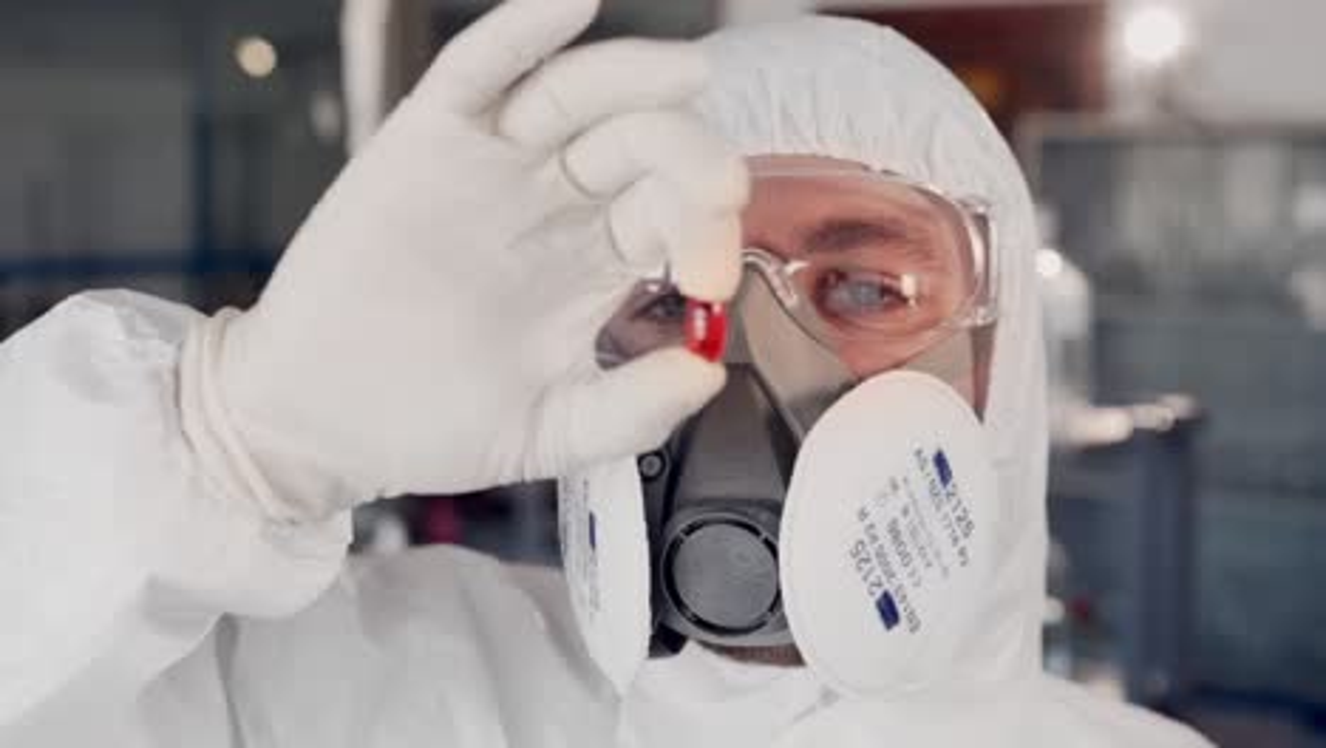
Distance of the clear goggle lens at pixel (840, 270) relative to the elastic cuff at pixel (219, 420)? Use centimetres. ~27.2 cm
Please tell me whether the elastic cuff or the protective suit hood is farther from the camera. the protective suit hood
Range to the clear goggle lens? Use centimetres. ~103.8 cm
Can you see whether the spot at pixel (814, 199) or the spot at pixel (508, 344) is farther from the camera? the spot at pixel (814, 199)
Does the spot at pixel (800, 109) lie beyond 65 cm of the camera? yes
